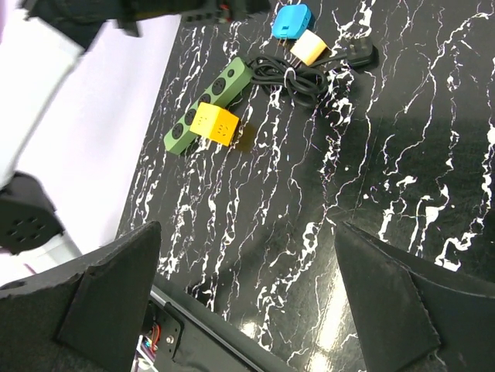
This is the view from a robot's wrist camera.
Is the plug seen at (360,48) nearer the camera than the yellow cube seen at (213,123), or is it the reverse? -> The plug.
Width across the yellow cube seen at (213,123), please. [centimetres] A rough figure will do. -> About 8 cm.
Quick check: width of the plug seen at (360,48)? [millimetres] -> About 38 mm.
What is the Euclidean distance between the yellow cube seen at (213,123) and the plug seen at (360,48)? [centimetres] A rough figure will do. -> About 26 cm.
